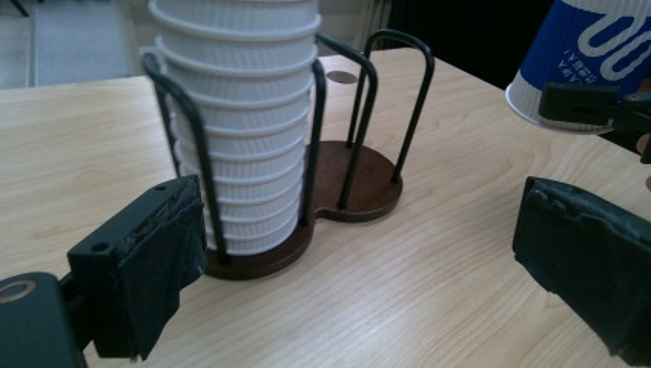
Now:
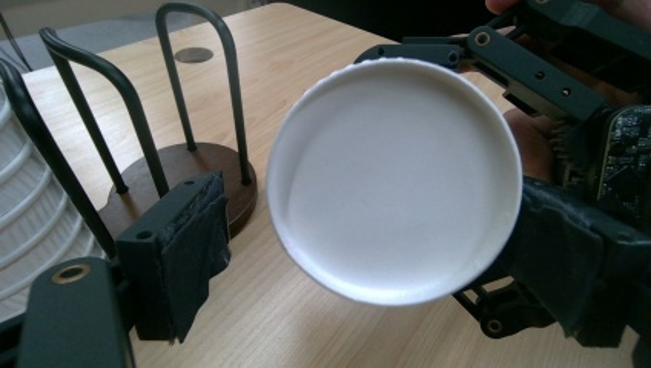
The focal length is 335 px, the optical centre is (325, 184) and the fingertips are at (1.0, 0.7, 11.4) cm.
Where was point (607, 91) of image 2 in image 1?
out of view
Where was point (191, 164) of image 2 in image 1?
[347, 158]
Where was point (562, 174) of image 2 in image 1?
out of view
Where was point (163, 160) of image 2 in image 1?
[326, 150]
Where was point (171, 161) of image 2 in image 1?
[332, 152]
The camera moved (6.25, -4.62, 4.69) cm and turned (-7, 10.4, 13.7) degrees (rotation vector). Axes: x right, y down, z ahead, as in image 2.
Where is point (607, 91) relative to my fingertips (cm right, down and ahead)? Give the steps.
Match in image 1: out of view, so can't triangulate
Depth ~ 13.5 cm
Right of the camera = (x - centre x) * depth / focal length = (607 - 325) * 13.5 / 335 = 11.4 cm
Down from the camera = (y - centre y) * depth / focal length = (91 - 184) * 13.5 / 335 = -3.7 cm
Offset = (right, down, depth) - fingertips = (11.4, -3.7, 13.5) - (1.0, 0.7, 11.4) = (10.4, -4.4, 2.1) cm
Is that point where the fingertips would close? no
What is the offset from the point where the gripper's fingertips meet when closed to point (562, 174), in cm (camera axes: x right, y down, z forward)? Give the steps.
Match in image 1: out of view, so can't triangulate
Depth ~ 13.3 cm
Right of the camera = (x - centre x) * depth / focal length = (562 - 325) * 13.3 / 335 = 9.4 cm
Down from the camera = (y - centre y) * depth / focal length = (174 - 184) * 13.3 / 335 = -0.4 cm
Offset = (right, down, depth) - fingertips = (9.4, -0.4, 13.3) - (1.0, 0.7, 11.4) = (8.4, -1.1, 1.9) cm
Is that point where the fingertips would close? no
